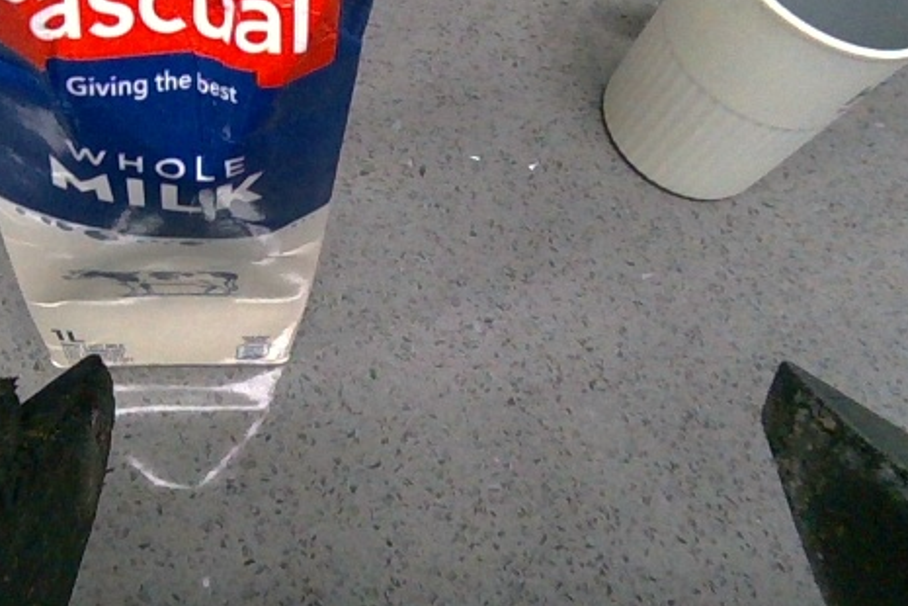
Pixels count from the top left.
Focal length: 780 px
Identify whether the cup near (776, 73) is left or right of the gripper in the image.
Compared with the jaws, the cup near (776, 73) is off to the right.

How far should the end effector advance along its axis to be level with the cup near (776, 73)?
Ignoring sideways offset, the cup near (776, 73) is ahead of the fingertips along the tool axis by 17.6 cm.

